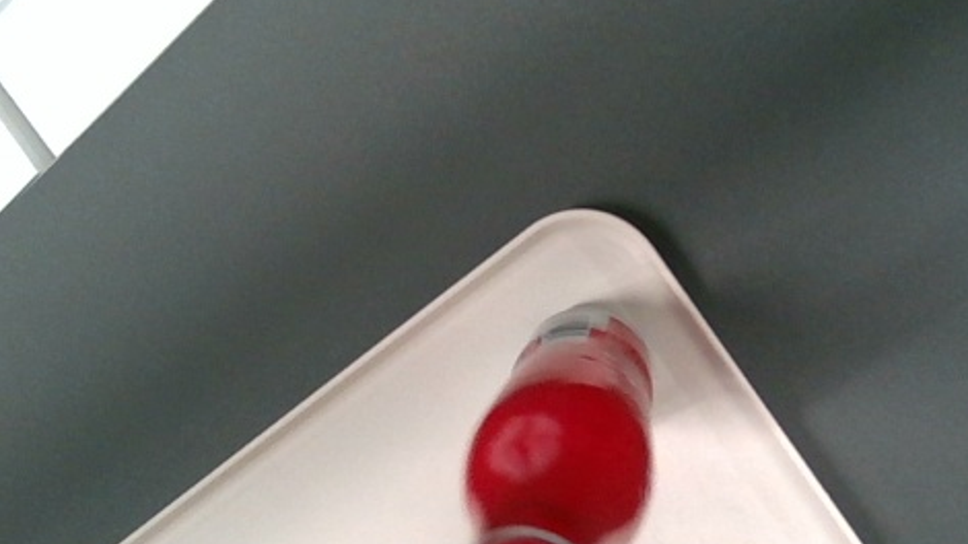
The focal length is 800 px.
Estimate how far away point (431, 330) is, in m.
0.32
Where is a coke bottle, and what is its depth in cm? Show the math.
Position in the image: (559, 460)
Edges: (469, 503), (639, 519)
Apparent span = √((639 - 469)² + (519 - 503)²) = 171 px
Physical span ≈ 3.6 cm
Distance = focal length × physical span / apparent span = 800 × 3.6 / 171 = 16.8 cm
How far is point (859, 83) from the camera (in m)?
0.28
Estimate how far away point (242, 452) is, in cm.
34.1
